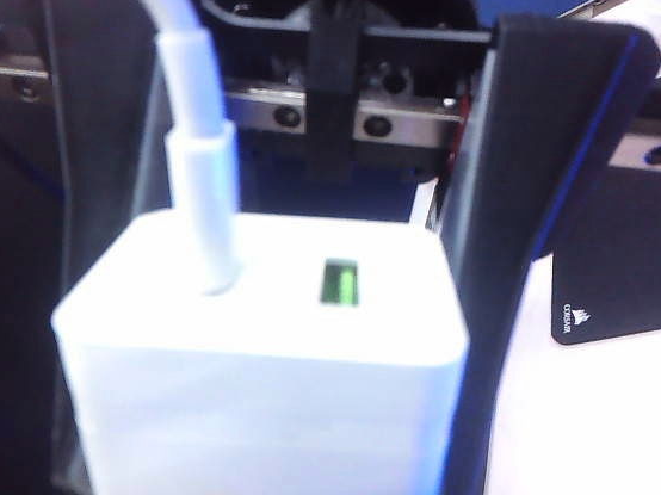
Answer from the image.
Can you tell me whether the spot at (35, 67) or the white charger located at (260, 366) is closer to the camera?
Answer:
The white charger located at (260, 366)
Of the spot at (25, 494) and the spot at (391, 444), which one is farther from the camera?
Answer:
The spot at (25, 494)
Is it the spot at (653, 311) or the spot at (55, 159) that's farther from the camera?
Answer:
The spot at (653, 311)
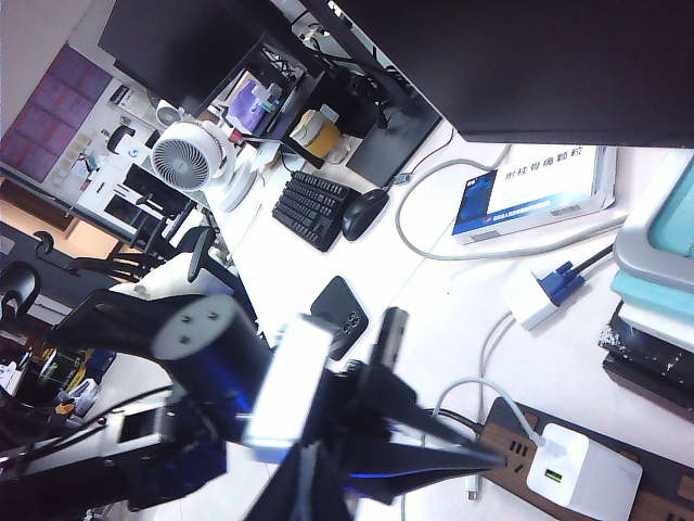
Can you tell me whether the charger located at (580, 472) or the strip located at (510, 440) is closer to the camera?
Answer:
The charger
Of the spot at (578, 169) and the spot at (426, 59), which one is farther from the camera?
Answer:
The spot at (578, 169)
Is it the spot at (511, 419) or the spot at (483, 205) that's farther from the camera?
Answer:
The spot at (483, 205)
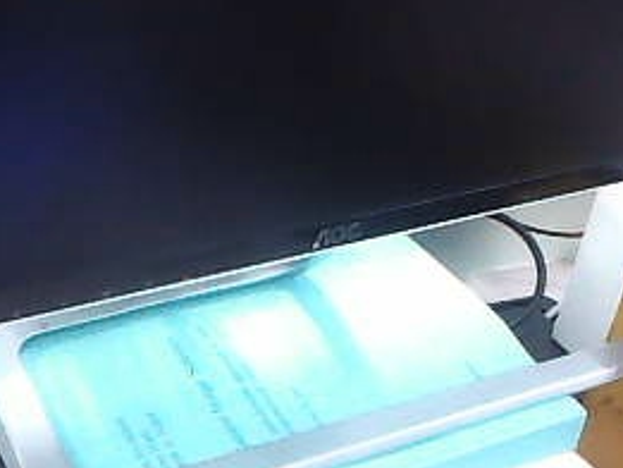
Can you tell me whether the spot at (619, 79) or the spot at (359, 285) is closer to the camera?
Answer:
The spot at (619, 79)
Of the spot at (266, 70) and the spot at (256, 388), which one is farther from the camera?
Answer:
The spot at (256, 388)
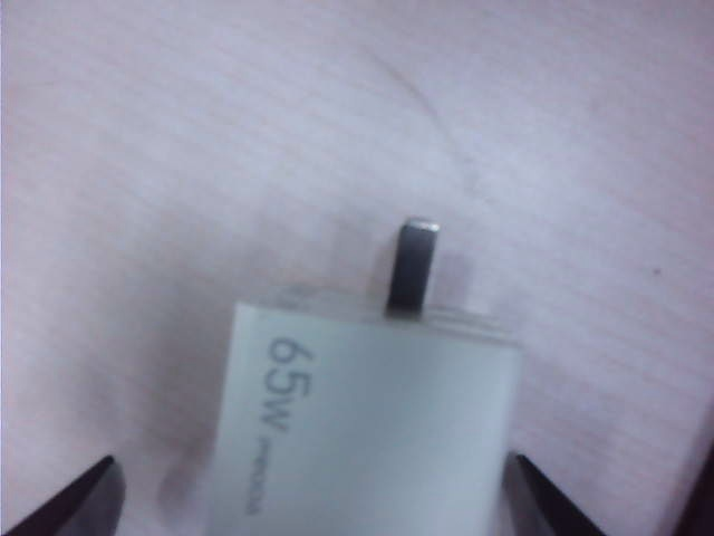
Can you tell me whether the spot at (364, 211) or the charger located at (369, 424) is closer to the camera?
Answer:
The charger located at (369, 424)
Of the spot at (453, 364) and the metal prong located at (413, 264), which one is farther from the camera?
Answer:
The metal prong located at (413, 264)
